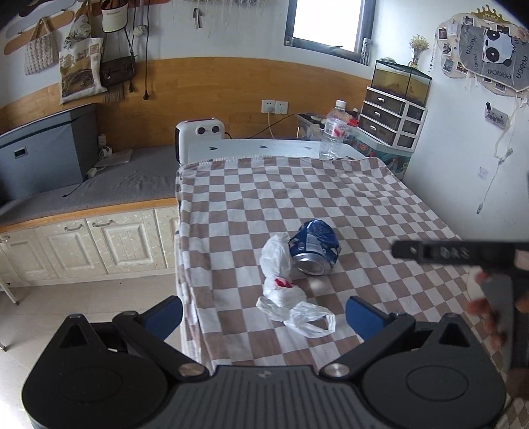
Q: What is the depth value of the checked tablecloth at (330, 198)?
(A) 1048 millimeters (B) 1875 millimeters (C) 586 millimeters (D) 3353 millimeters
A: C
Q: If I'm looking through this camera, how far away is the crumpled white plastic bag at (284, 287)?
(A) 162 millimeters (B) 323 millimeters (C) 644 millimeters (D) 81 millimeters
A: B
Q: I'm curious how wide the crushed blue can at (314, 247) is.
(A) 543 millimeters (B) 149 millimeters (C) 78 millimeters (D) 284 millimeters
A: C
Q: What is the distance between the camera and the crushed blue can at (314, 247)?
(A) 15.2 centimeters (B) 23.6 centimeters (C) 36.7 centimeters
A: C
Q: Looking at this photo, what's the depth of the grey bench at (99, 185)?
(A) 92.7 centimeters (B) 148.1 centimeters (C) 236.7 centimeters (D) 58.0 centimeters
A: A
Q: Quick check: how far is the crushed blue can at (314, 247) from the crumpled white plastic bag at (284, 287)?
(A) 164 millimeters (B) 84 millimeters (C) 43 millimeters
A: B
